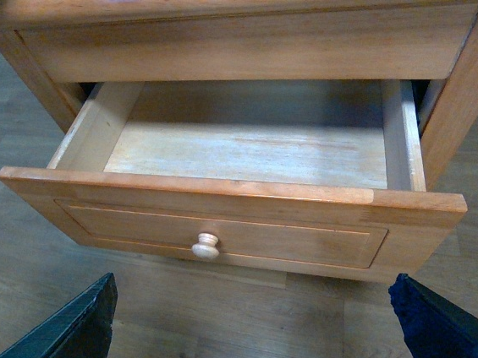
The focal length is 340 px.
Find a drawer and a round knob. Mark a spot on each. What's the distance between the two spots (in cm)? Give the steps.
Drawer: at (228, 190), depth ~ 24.5 cm
Round knob: at (205, 245), depth ~ 29.8 cm
Gap in the image plane ~ 5.0 cm
Depth gap = 29.8 - 24.5 = 5.3 cm
Distance = sqrt(gap in the image plane**2 + depth gap**2) = sqrt(5.0**2 + 5.3**2) = 7.3 cm
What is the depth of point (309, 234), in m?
0.269
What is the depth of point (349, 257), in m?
0.291
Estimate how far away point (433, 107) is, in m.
0.283
